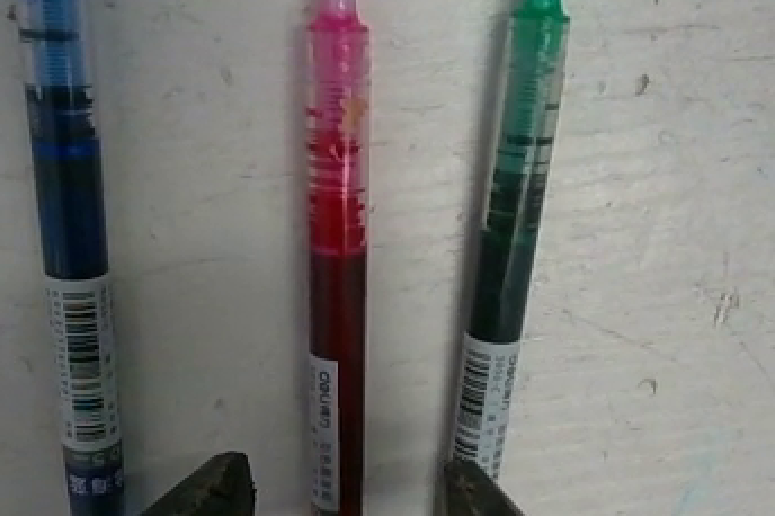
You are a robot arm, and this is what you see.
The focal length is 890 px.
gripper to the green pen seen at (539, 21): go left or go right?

Going by the photo, right.

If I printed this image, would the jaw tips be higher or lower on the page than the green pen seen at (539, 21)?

The jaw tips are lower in the image.

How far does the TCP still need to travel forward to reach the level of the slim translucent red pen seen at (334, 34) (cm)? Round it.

Looks like 4 centimetres.

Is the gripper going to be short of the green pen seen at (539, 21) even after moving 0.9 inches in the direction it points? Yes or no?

yes

